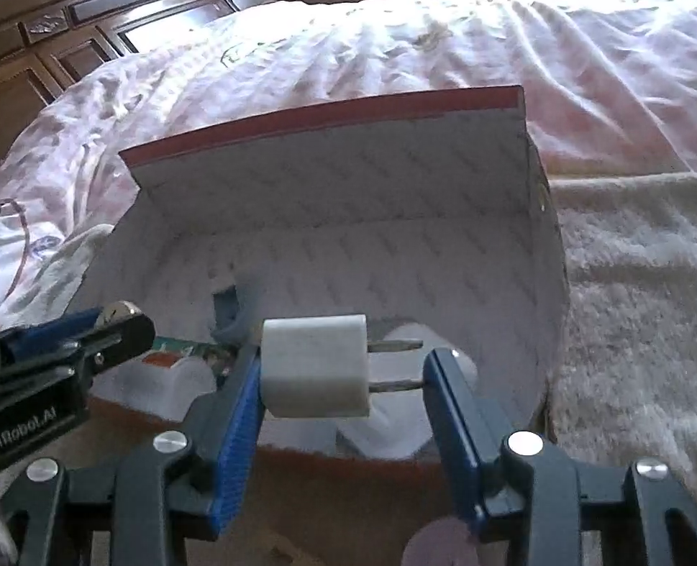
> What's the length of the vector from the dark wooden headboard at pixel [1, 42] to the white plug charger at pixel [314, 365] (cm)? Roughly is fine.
Approximately 132 cm
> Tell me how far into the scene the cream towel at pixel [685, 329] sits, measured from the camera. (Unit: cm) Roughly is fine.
Approximately 17 cm
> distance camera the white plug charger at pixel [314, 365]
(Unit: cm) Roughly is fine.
Approximately 11 cm
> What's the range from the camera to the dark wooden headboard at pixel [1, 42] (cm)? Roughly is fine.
Approximately 78 cm
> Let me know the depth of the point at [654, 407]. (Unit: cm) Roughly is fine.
Approximately 16 cm
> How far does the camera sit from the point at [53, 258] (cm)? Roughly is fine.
Approximately 41 cm
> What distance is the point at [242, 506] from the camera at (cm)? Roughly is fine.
Approximately 19 cm
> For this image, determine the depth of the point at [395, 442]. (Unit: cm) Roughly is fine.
Approximately 15 cm
